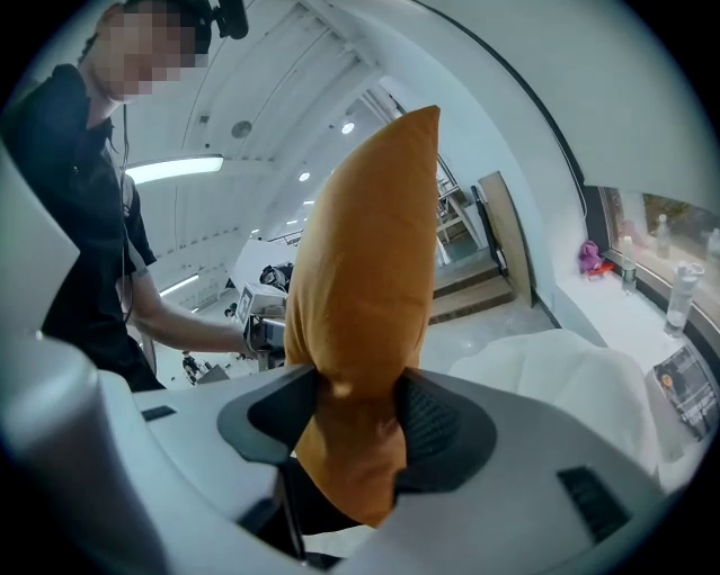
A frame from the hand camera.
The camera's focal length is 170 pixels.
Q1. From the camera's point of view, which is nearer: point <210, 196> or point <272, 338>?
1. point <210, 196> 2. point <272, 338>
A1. 2. point <272, 338>

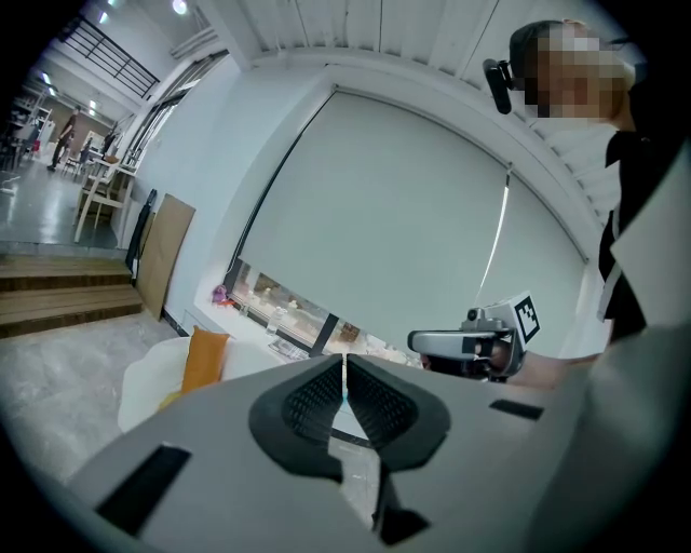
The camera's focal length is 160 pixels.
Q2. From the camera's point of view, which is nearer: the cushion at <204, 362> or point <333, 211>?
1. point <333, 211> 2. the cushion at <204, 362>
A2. 2. the cushion at <204, 362>

